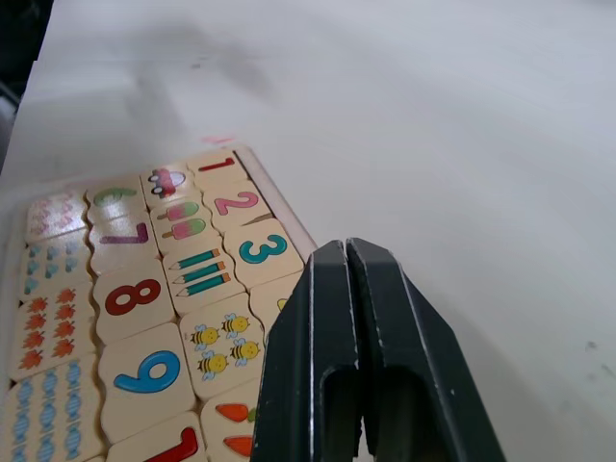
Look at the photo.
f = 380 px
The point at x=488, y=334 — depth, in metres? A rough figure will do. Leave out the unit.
0.14
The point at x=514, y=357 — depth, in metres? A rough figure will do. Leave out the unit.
0.13
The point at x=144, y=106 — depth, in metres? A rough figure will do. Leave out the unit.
0.29
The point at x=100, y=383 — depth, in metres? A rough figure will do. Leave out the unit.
0.13
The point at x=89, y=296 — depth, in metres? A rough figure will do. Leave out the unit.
0.15
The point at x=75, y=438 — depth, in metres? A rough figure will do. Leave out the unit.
0.11
